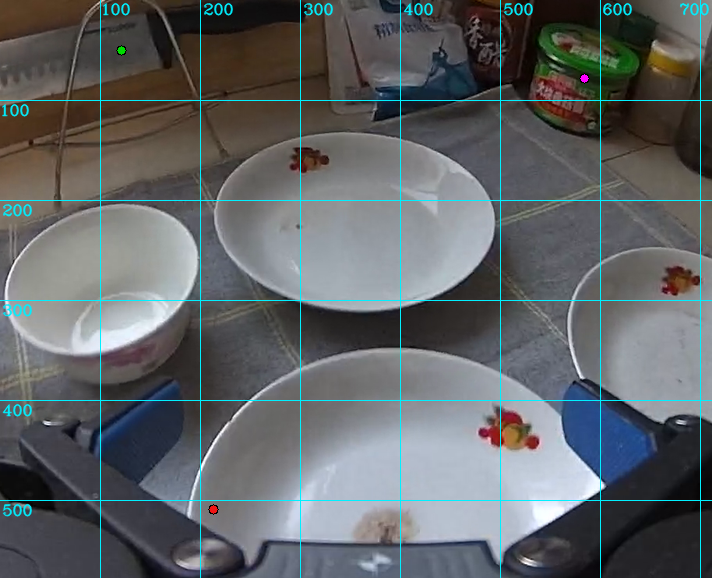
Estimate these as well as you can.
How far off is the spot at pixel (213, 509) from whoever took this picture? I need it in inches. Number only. 9.0
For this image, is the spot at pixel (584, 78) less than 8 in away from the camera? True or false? False.
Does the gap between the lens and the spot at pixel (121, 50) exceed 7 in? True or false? True.
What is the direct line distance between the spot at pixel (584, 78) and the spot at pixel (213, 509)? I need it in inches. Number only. 18.2
